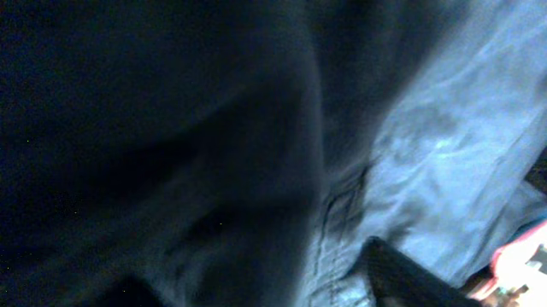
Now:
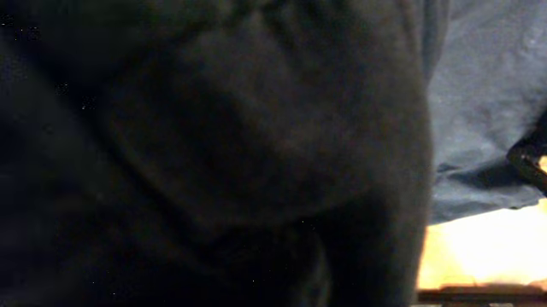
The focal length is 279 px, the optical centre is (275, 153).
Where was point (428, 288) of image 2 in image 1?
on the gripper
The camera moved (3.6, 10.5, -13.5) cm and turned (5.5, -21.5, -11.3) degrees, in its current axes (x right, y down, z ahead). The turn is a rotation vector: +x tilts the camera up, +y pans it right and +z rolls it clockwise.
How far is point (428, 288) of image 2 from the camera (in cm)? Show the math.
In image 1: it moves with the camera, so can't triangulate
Estimated depth: about 6.0 cm
